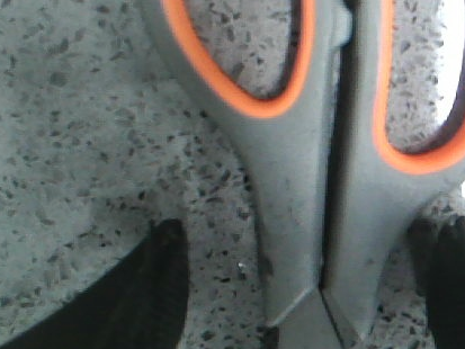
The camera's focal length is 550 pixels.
The camera sees the scissors at a depth of 4.6 inches.
Compared with the fingertips, the scissors sits off to the side by 0.2 inches to the right.
